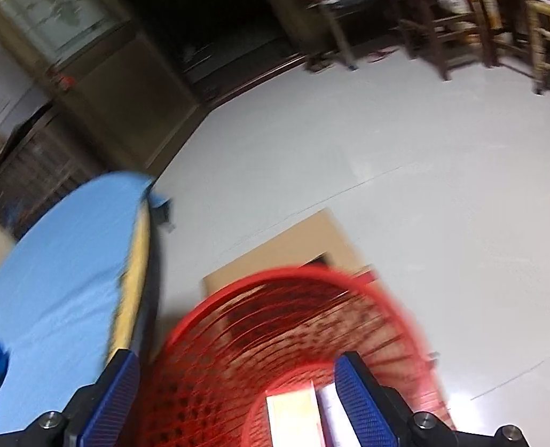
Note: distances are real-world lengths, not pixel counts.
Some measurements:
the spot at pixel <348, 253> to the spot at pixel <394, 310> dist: 22 cm
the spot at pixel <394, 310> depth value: 21 cm
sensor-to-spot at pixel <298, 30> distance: 213 cm
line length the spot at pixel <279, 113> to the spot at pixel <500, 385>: 173 cm
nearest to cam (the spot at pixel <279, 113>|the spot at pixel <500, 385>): the spot at pixel <500, 385>
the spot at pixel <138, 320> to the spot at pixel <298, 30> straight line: 243 cm
